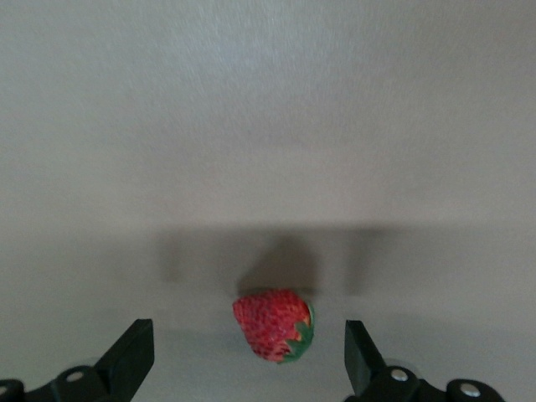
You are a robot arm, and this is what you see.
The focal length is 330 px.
The side offset from the fingertips to the red strawberry at 276,320 works out to 0.5 inches right.
Looking through the wrist camera, the vertical separation between the gripper's forward line and the red strawberry at 276,320 is 0.6 inches up.
